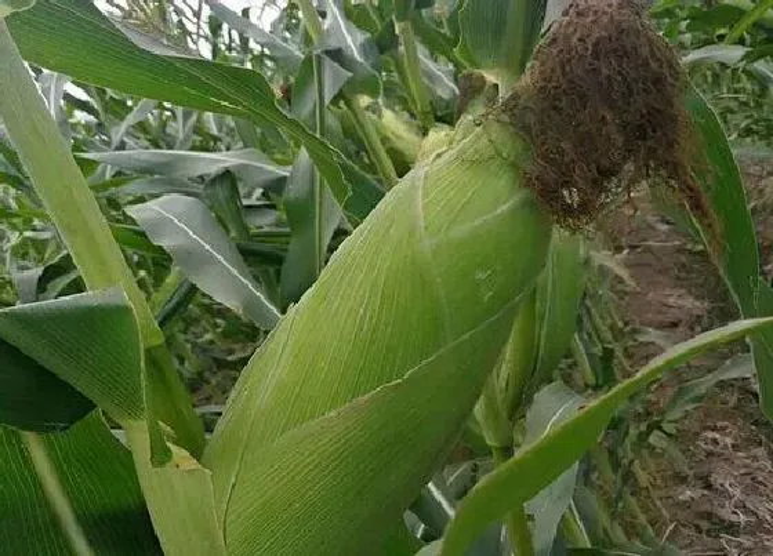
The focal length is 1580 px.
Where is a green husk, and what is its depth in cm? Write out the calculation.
Position in the image: (383, 348)
Endpoints: (242, 551), (523, 145)
Apparent size = sqrt((523 - 242)^2 + (551 - 145)^2) = 494 px
Real size: about 20.0 cm
Distance = focal length * real size / apparent size = 1580 * 20.0 / 494 = 64.0 cm
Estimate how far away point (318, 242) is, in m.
0.93
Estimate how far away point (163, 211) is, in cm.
94.4
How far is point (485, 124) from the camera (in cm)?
66.8
